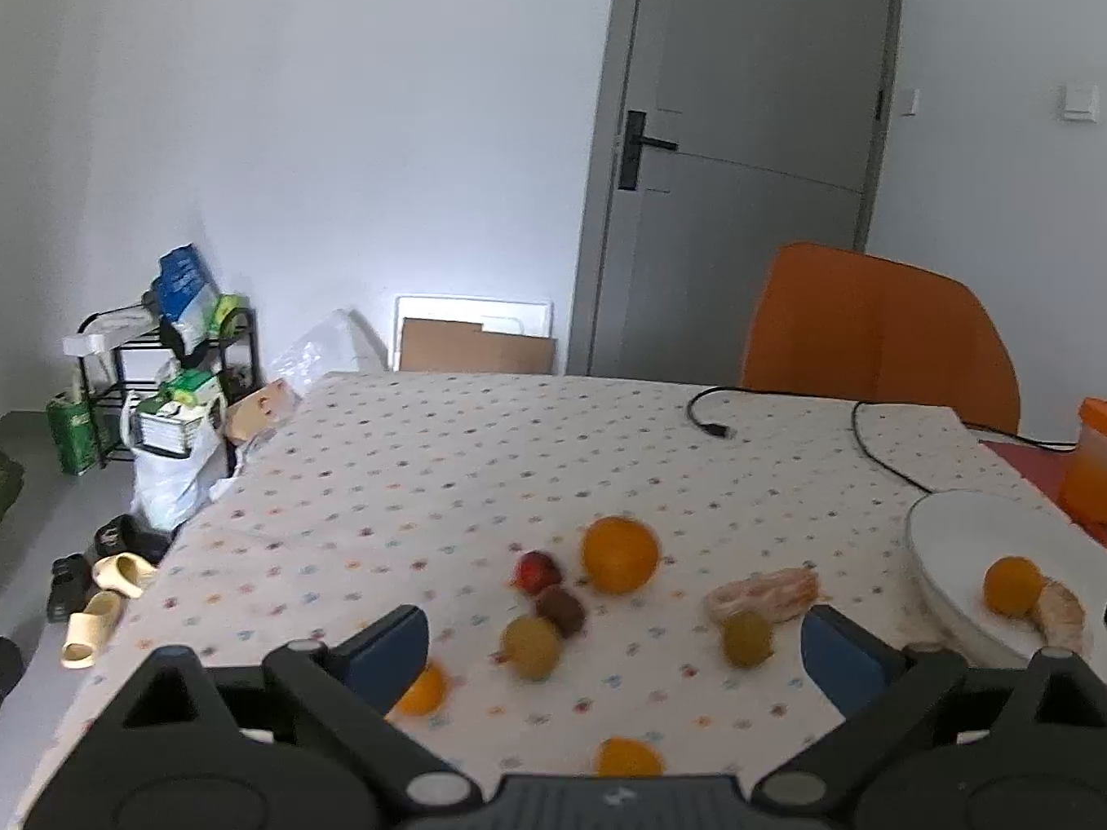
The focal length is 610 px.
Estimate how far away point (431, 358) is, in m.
1.67
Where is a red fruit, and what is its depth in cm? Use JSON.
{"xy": [537, 572], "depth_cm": 29.8}
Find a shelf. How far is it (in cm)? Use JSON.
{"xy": [160, 381], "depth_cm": 141.0}
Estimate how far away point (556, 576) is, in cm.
30.2
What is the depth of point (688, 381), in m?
1.87
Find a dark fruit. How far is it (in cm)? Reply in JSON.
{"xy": [561, 611], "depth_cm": 27.6}
